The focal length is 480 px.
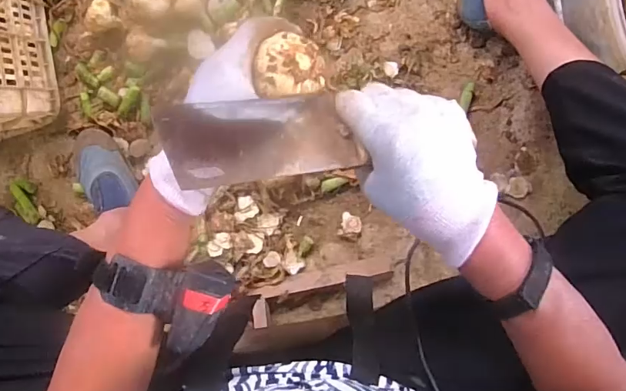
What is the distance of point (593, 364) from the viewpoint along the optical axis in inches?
12.09

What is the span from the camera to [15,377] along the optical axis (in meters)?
0.333

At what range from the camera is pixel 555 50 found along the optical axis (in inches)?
21.00

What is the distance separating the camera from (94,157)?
652mm

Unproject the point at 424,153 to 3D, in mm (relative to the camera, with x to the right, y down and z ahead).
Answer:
(70, -25, 290)

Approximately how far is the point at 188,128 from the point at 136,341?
165 mm

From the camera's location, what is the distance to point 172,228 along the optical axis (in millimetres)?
321

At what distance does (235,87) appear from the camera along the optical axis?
0.312 metres

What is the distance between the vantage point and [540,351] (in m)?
0.321

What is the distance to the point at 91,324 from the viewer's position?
302mm

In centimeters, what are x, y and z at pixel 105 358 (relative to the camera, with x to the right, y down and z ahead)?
(-14.2, 11.7, 29.7)

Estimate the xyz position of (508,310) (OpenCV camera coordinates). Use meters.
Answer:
(0.150, 0.085, 0.330)

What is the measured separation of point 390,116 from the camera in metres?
0.289

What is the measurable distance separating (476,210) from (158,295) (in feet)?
0.748

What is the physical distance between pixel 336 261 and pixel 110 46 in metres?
0.481
